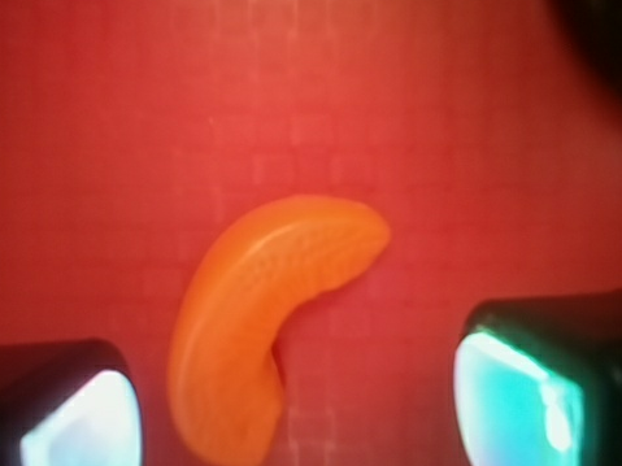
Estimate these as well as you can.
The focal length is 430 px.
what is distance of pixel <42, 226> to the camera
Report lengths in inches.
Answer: Approximately 3.7 in.
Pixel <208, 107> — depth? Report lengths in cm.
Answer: Maybe 9.0 cm.
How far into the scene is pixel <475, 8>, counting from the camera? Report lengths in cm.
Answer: Somewhere near 8.7 cm.
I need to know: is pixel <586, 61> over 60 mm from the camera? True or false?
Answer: True.
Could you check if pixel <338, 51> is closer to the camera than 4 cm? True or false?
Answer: False.
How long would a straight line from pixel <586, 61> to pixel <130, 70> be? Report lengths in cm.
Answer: 9.8 cm or so.
